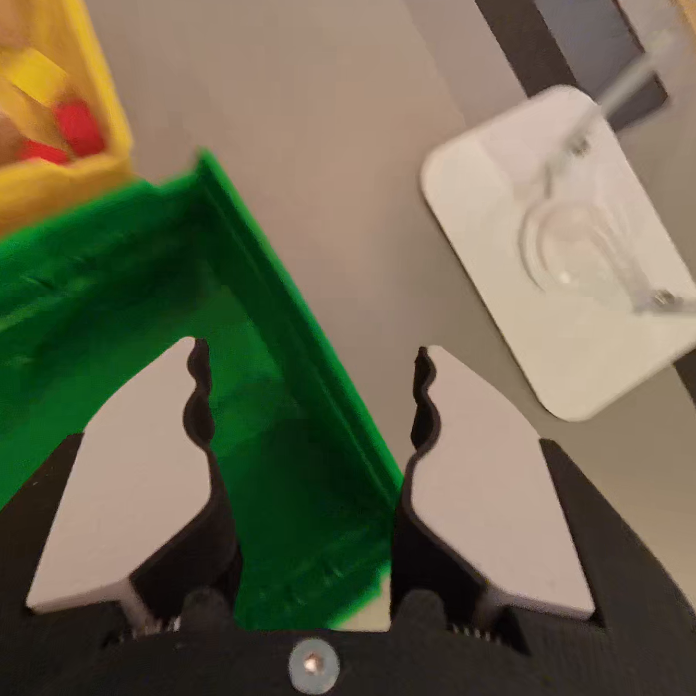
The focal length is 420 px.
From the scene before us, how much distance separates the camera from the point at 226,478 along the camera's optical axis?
10.50 inches

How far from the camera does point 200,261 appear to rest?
279 mm

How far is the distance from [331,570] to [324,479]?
0.233 feet

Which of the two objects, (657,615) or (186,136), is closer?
(657,615)

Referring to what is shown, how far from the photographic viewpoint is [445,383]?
10.8 cm

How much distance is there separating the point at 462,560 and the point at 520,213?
1.071ft

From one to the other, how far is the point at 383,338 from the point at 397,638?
0.855 ft

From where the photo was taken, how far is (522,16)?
0.367 m

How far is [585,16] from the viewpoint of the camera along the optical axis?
0.382m

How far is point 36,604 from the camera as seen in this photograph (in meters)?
0.052

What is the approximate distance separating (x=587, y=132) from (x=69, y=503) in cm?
37.5

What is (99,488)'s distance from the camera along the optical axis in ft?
0.230

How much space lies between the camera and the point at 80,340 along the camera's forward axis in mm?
255

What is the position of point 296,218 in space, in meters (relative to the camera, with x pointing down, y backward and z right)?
(-0.089, -0.303, -0.038)

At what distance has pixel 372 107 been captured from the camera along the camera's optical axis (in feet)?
1.073

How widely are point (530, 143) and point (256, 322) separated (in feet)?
0.837

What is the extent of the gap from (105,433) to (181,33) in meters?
0.325

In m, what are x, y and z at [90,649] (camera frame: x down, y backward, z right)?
(0.039, -0.048, -0.033)

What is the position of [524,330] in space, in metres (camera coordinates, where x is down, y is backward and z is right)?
(-0.011, -0.331, 0.130)
